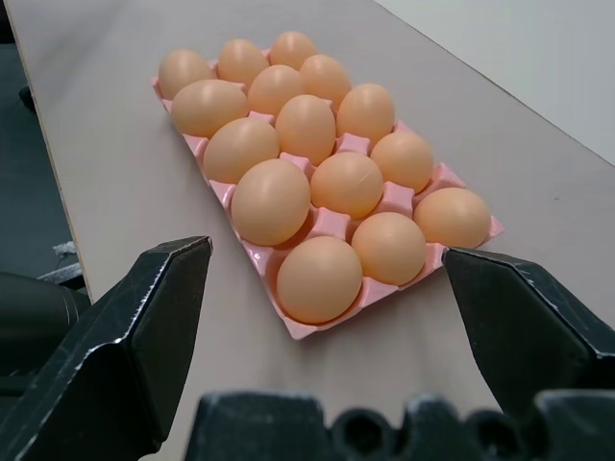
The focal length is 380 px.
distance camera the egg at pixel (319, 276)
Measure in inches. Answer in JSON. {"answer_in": 6.9}
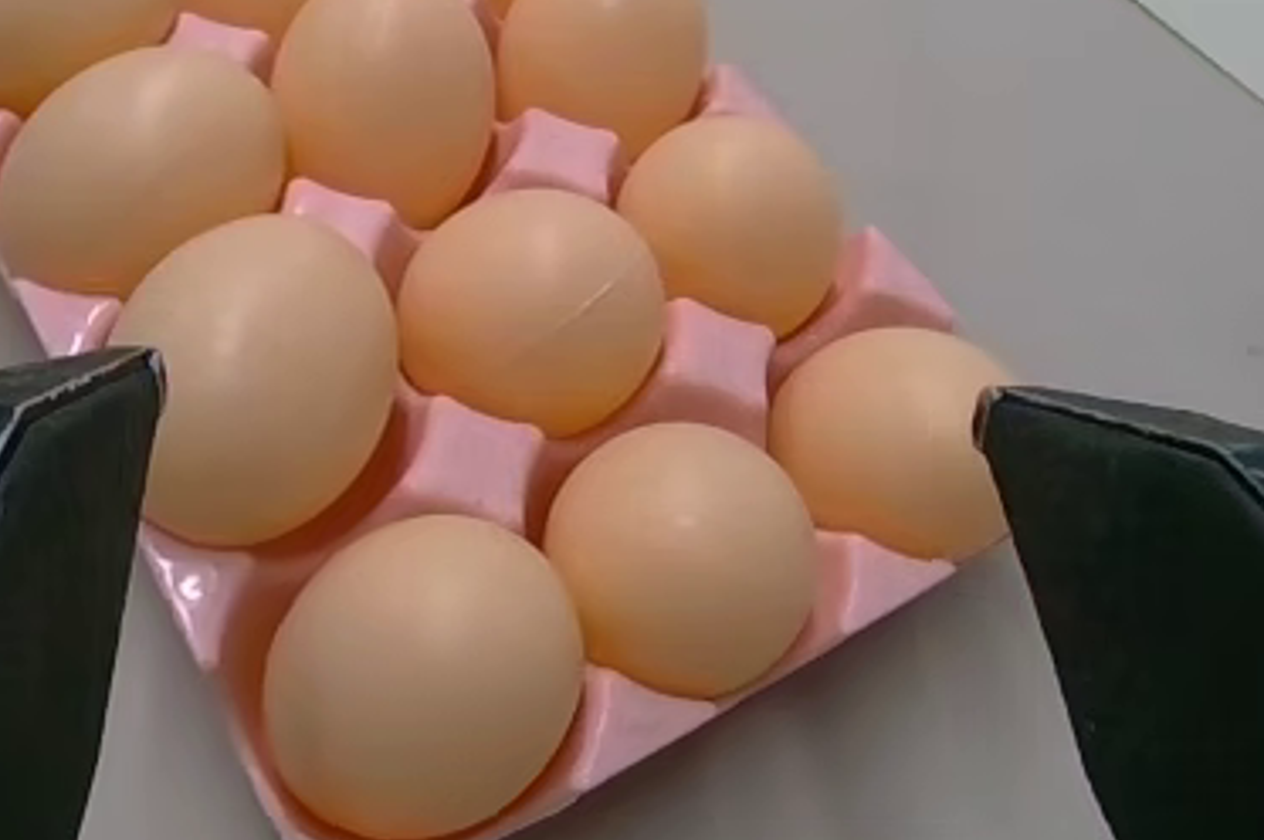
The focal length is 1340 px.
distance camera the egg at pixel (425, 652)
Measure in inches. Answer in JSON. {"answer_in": 6.6}
